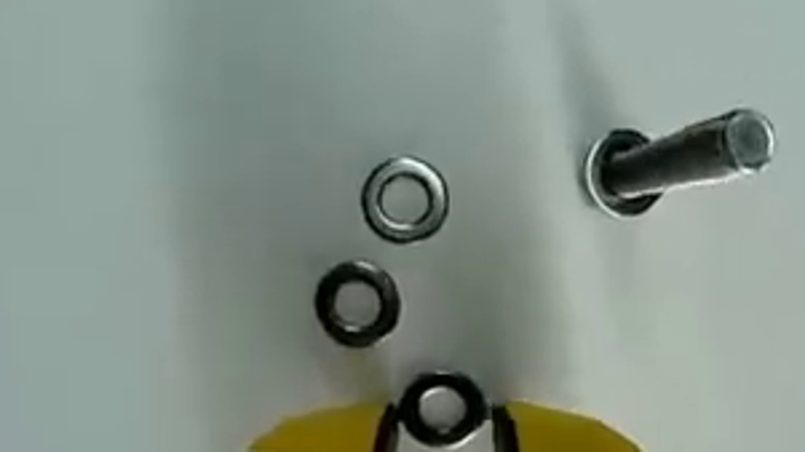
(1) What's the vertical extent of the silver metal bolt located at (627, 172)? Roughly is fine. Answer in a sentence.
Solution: I'd say 6 centimeters.
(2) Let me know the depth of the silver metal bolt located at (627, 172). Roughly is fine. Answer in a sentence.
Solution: I'd say 11 centimeters.
